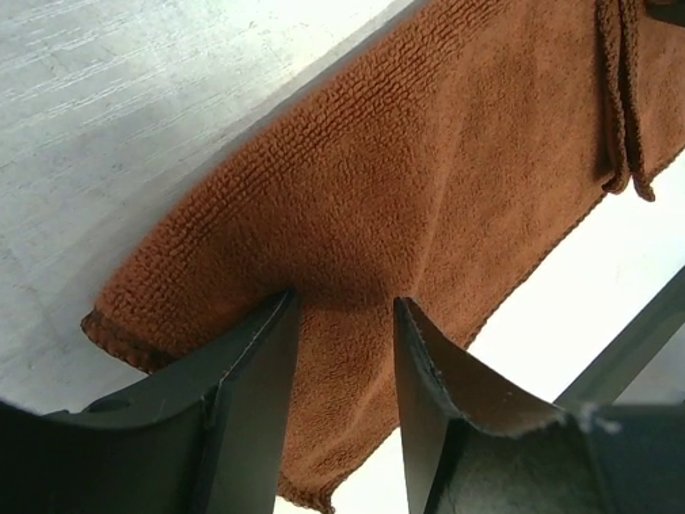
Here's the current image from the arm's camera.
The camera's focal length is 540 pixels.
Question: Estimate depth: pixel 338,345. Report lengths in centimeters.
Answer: 16.8 cm

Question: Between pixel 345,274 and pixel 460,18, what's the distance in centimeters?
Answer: 7.5 cm

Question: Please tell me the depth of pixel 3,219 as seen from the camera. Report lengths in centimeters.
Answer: 9.8 cm

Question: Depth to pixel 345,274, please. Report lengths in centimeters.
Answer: 15.5 cm

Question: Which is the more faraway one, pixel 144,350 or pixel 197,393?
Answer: pixel 144,350

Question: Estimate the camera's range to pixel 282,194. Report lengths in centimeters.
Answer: 12.9 cm

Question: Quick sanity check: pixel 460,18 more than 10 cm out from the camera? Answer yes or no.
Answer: yes

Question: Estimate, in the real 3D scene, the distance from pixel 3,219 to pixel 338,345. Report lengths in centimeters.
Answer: 9.9 cm

